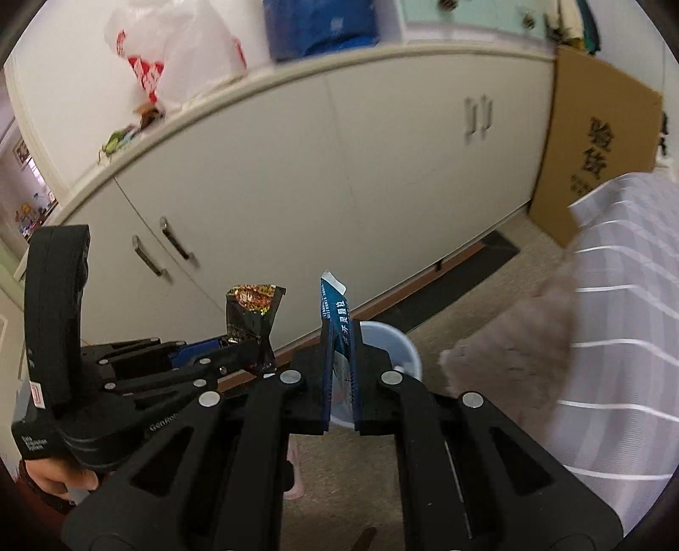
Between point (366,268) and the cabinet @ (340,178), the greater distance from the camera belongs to point (366,268).
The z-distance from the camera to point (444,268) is 0.929 m.
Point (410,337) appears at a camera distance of 0.797 m.
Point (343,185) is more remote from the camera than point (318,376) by 0.420 m.
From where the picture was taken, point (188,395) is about 0.095 m away.
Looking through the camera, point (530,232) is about 0.946 m away.
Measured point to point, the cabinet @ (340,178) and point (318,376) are 0.453 m apart.
